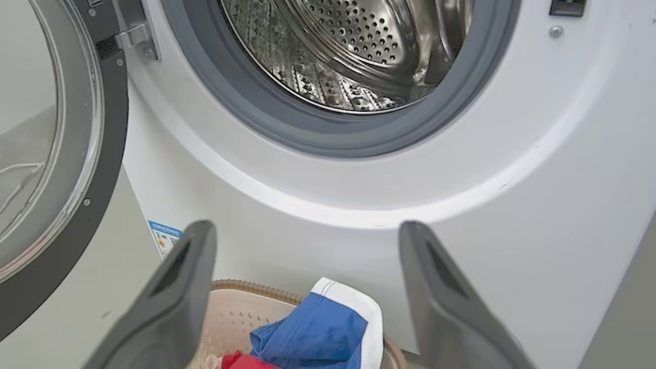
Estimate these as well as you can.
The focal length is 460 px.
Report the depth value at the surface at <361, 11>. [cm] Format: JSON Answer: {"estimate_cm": 78.8}
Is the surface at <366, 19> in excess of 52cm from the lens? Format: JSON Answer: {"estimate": true}
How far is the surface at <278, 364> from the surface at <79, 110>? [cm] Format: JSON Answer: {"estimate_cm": 34.6}
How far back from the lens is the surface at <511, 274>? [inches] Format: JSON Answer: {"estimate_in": 18.8}
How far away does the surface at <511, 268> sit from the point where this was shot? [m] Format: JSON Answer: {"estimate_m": 0.474}
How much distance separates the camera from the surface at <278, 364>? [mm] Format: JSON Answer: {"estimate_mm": 514}
